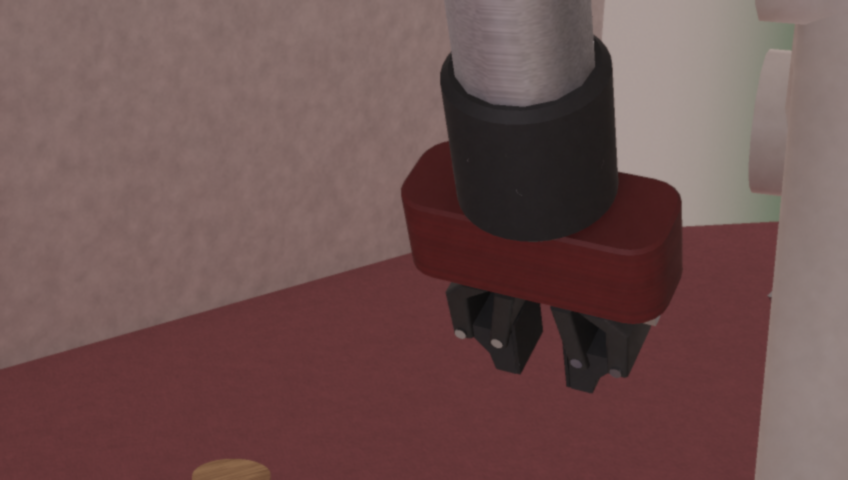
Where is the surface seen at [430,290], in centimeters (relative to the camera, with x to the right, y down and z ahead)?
(2.1, 16.5, 477.1)

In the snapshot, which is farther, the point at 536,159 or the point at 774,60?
the point at 774,60

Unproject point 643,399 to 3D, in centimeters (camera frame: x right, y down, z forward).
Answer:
(59.2, 43.0, 393.3)

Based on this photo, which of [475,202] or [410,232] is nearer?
[475,202]

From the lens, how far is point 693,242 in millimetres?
5465

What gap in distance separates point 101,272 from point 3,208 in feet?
1.290

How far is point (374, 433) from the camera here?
3.640m

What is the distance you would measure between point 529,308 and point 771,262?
4.855 metres

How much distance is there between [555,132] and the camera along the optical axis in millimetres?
450

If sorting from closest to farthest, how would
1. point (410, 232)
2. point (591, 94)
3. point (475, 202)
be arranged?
1. point (591, 94)
2. point (475, 202)
3. point (410, 232)

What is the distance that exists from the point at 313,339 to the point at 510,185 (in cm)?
384.0

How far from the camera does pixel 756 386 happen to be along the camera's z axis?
4061 millimetres

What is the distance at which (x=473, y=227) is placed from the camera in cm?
49.9

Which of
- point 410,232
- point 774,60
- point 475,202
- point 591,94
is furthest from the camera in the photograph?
point 774,60

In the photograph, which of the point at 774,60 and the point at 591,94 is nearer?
the point at 591,94

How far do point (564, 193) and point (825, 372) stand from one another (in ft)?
1.081

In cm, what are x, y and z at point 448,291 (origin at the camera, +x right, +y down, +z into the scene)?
(0.9, 1.9, 54.0)

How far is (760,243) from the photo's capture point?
216.18 inches

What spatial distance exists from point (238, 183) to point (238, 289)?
1.123 feet

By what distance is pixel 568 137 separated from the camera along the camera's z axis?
1.488ft

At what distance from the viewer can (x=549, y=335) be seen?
439.7cm

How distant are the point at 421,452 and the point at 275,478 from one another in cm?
38.0

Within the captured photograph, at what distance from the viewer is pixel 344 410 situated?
3.773 metres
